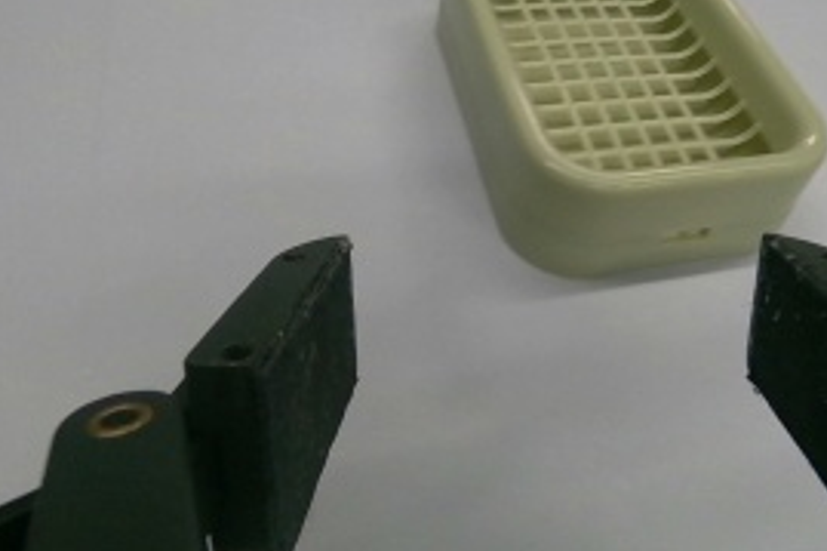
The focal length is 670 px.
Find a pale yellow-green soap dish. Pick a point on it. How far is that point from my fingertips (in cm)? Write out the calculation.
Where the fingertips would meet: pixel (539, 287), depth ≈ 11.4 cm
Pale yellow-green soap dish: pixel (647, 130), depth ≈ 18.8 cm
Forward = object depth − fingertip depth = 18.8 − 11.4 = 7.4 cm
Right of the fingertips ≈ 3.7 cm
Down from the fingertips ≈ -3.9 cm
Distance = √(forward² + right² + down²) = √(7.4² + 3.7² + (-3.9)²) = 9.1 cm
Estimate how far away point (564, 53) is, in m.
0.21
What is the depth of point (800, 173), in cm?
17.1
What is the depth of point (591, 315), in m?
0.17
